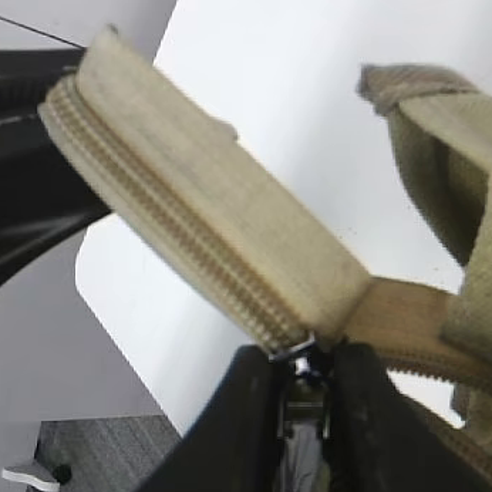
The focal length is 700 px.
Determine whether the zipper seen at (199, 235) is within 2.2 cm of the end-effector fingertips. no
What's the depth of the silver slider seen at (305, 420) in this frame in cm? 10.4
